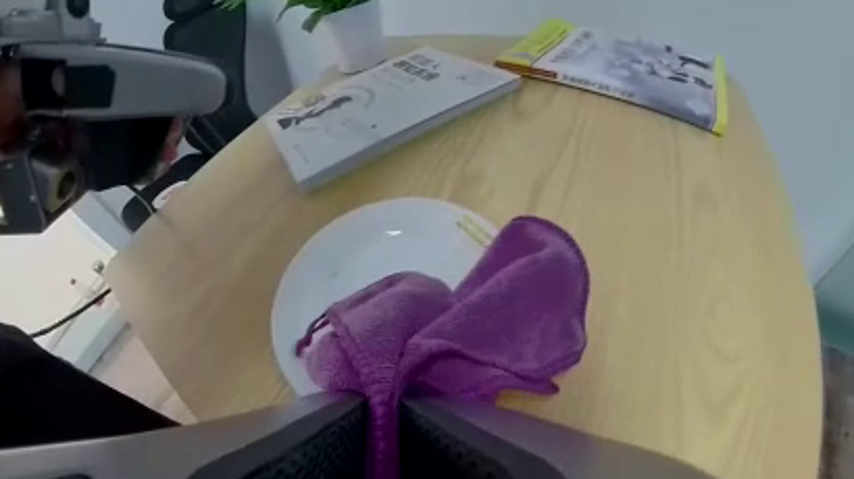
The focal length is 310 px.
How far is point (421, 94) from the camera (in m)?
0.328
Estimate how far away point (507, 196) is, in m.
0.224
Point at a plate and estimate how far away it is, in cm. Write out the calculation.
Pixel: (355, 259)
Edges: (271, 343), (457, 206)
Span in pixels = √((457 − 271)² + (343 − 206)²) = 231 px
Actual span ≈ 15.7 cm
Depth = focal length × actual span ÷ span in pixels = 310 × 15.7 ÷ 231 = 21.1 cm
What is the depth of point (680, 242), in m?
0.165
